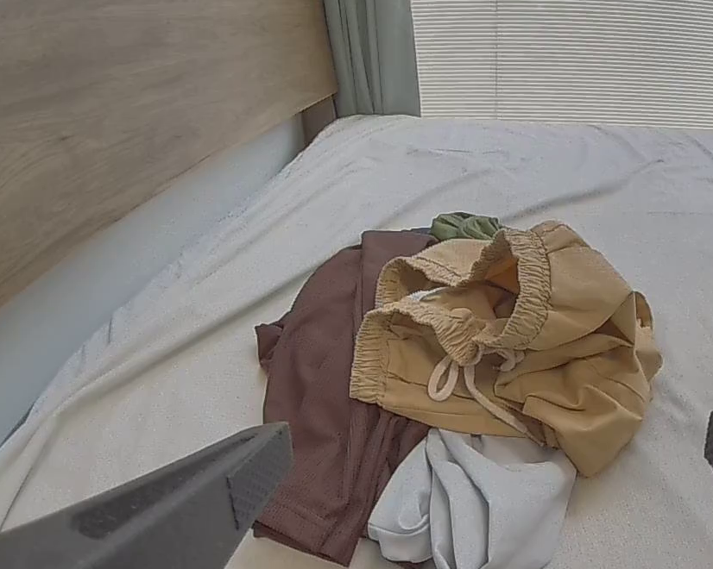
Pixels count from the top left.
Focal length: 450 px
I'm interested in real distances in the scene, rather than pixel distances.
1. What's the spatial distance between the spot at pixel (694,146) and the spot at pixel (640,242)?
62.3 centimetres or so.
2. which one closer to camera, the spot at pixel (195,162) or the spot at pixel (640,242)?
The spot at pixel (640,242) is closer.
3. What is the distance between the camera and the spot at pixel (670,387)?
Estimated at 37.9 centimetres.
